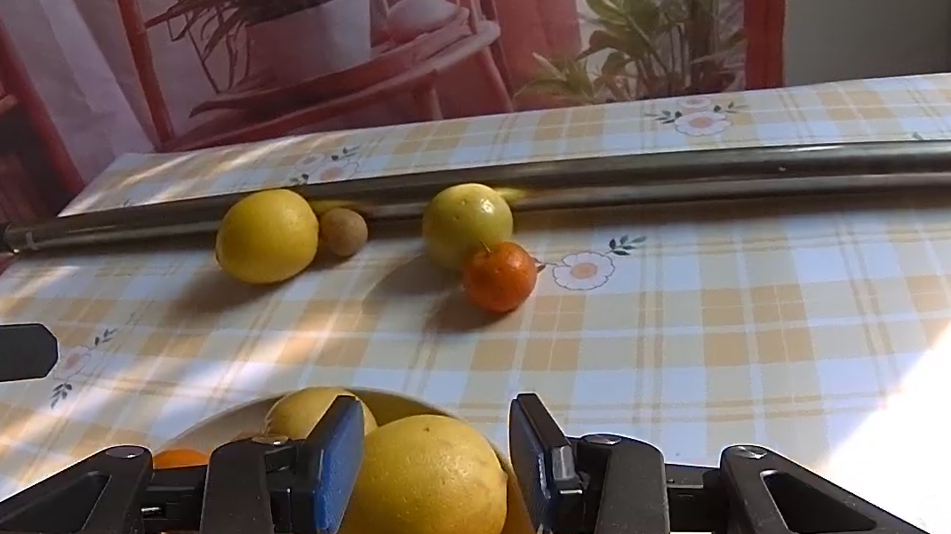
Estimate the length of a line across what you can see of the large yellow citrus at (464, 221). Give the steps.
Real span ~ 4.8 cm
Endpoints: (425, 246), (503, 198)
Apparent span = sqrt((503 - 425)**2 + (246 - 198)**2) = 92 px
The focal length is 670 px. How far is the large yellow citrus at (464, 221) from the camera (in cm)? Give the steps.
Depth = focal length * real span / apparent span = 670 * 4.8 / 92 = 35.0 cm
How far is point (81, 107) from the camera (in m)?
0.655
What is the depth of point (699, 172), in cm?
33.3
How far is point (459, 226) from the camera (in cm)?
33.7
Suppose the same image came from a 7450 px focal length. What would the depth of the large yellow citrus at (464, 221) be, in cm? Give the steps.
Depth = focal length * real span / apparent span = 7450 * 4.8 / 92 = 388.7 cm
